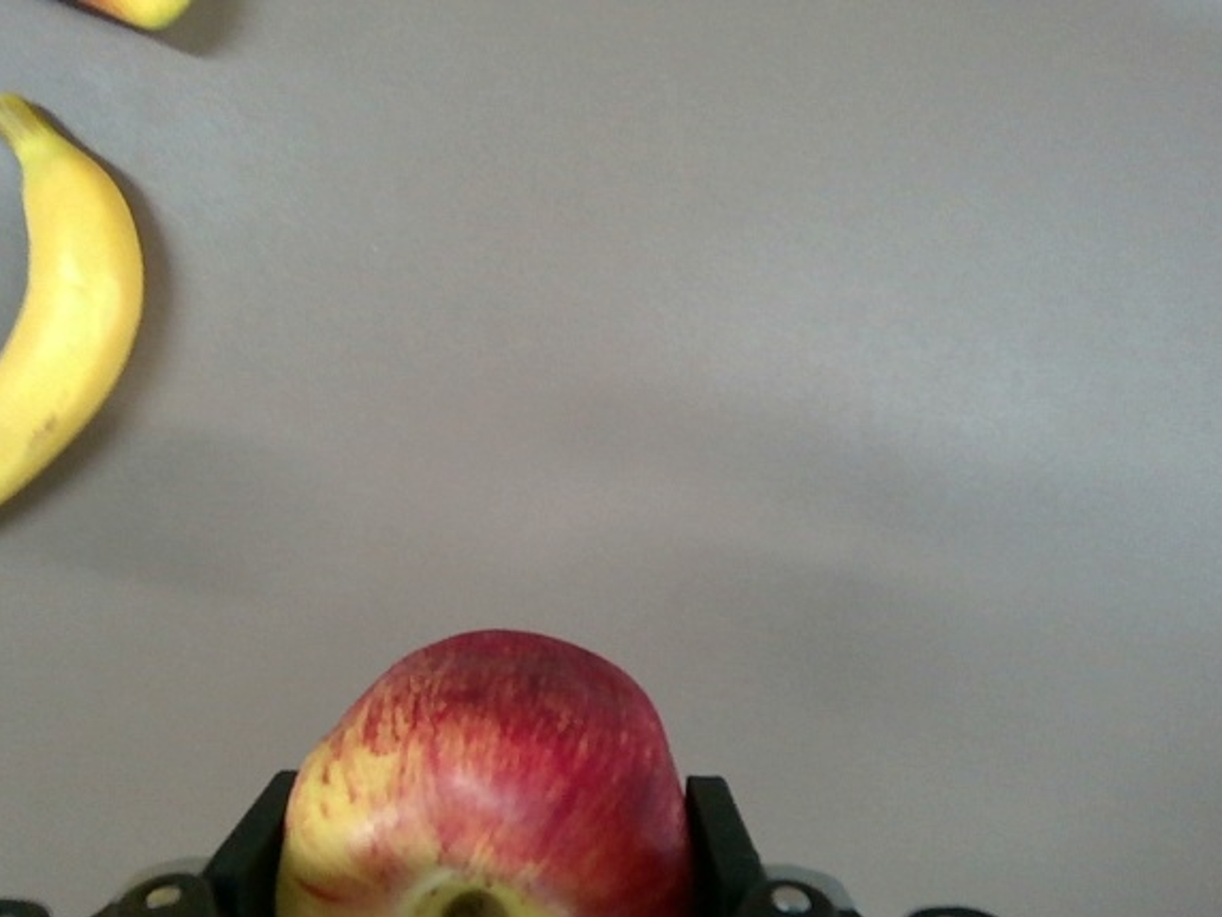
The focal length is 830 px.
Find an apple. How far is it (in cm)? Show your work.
Location: (486, 864)
Endpoints: (285, 828), (684, 828)
Span in pixels = 684 - 285 = 399 px
Actual span ≈ 6.3 cm
Distance from the camera = focal length * actual span / span in pixels = 830 * 6.3 / 399 = 13.1 cm
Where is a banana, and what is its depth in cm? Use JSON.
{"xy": [58, 364], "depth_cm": 31.8}
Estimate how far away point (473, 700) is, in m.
0.132
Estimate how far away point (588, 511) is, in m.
0.389
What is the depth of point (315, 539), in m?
0.383
